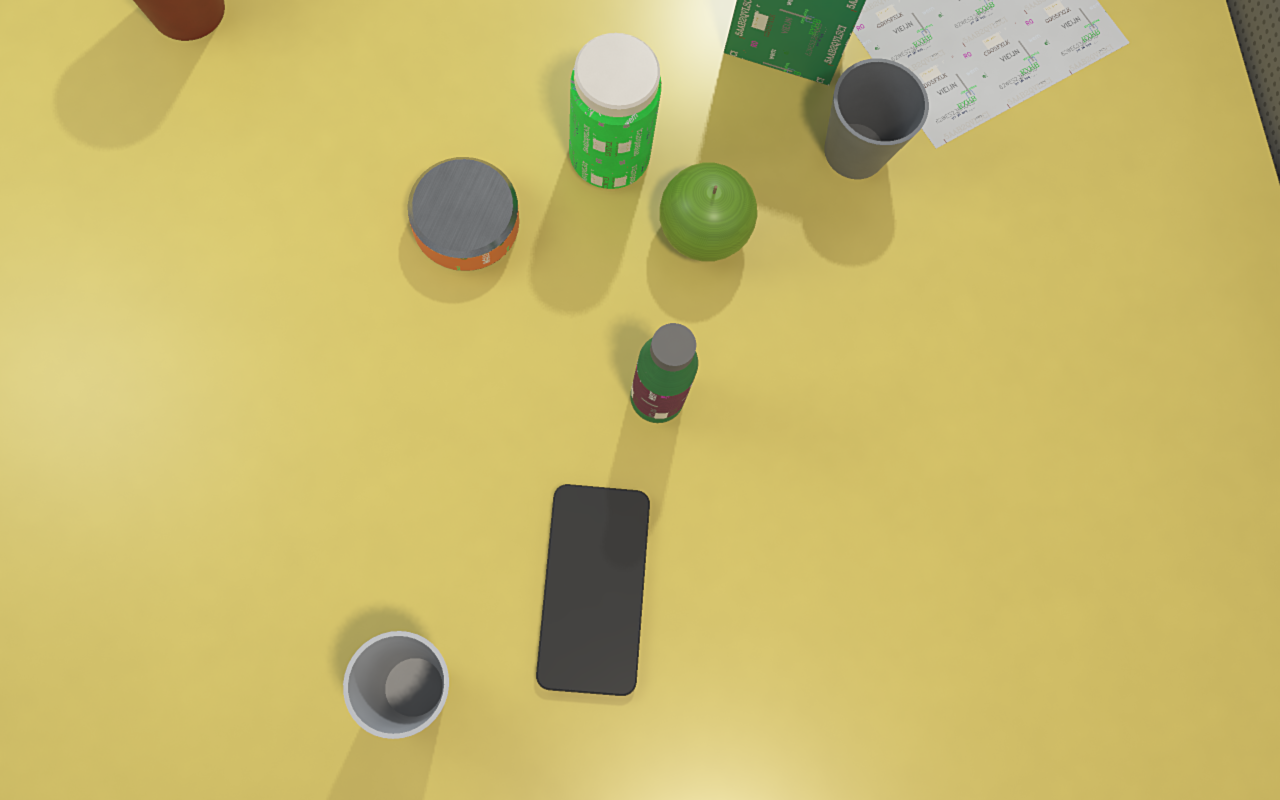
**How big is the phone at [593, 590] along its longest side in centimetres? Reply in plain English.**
14.9 cm, roughly.

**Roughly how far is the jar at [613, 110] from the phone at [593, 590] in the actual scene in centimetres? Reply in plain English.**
They're about 34.6 cm apart.

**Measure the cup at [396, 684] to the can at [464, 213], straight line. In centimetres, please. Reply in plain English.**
About 35.4 cm apart.

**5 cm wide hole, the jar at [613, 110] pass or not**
No.

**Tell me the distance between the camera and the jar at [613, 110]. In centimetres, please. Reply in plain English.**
It's roughly 81.6 cm from the lens.

